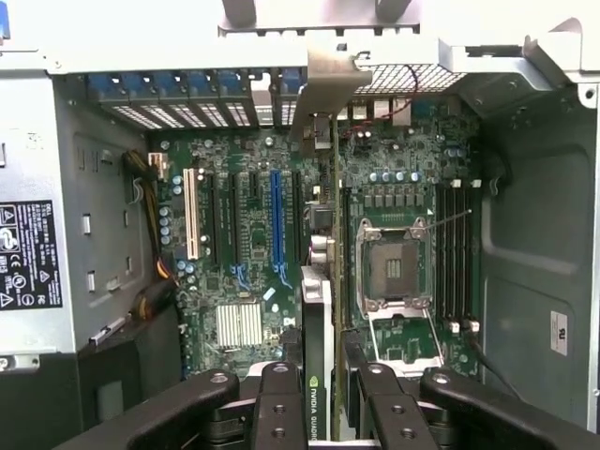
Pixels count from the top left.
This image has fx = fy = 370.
| the gpu at (318, 328) range from camera (m) | 0.13 |
| camera depth of the spot at (85, 316) (m) | 0.24 |
| camera range to the motherboard at (246, 226) (m) | 0.37 |
| distance camera to the spot at (168, 193) (m) | 0.36 |
| closer one (the spot at (115, 232), the spot at (200, 355)) | spot at (115, 232) |
| distance camera to the spot at (591, 120) (m) | 0.23 |
| depth reading for the spot at (199, 287) (m) | 0.37 |
| the spot at (199, 287) / the gpu at (318, 328) distance (m) | 0.26 |
